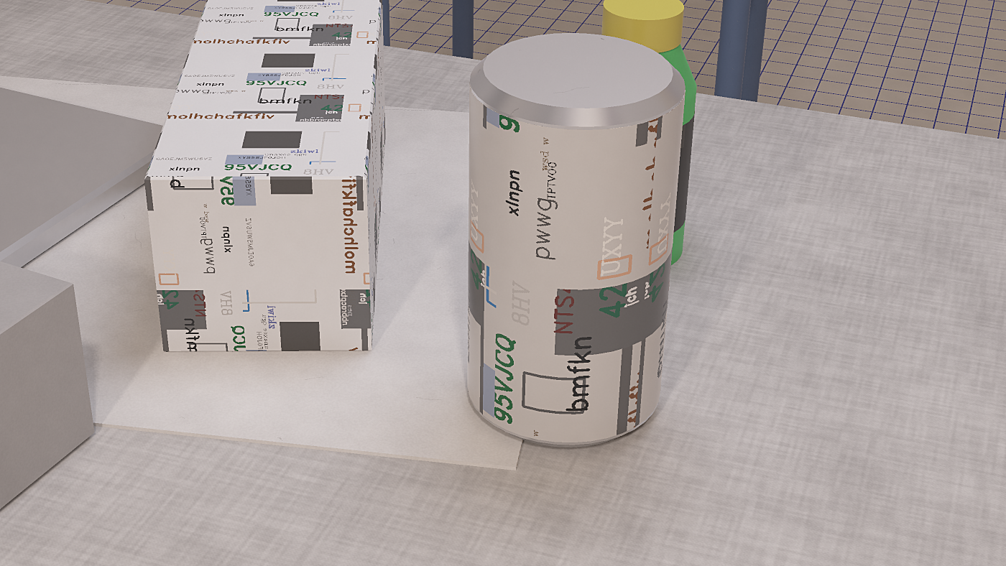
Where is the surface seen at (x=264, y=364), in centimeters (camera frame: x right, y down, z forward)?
(-8.4, 2.9, 55.8)

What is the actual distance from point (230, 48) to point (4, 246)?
11.6cm

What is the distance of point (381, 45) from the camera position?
0.669m

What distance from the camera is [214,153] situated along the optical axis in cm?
54.4

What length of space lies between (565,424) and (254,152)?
14.4 centimetres

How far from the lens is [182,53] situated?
31.57 inches

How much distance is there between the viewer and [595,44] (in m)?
0.499

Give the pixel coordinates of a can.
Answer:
[570, 234]

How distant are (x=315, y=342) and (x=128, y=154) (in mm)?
163

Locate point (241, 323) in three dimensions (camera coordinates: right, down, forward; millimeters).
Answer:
(-92, 14, 558)

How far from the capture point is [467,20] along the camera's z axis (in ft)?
6.790

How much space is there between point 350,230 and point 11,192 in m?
0.179

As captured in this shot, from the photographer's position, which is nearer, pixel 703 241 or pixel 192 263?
pixel 192 263

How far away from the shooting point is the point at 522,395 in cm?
50.8

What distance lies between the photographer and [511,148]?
466mm

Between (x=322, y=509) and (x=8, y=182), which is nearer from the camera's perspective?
(x=322, y=509)

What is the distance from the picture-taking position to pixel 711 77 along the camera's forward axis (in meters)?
2.485

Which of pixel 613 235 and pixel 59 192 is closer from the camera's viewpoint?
pixel 613 235
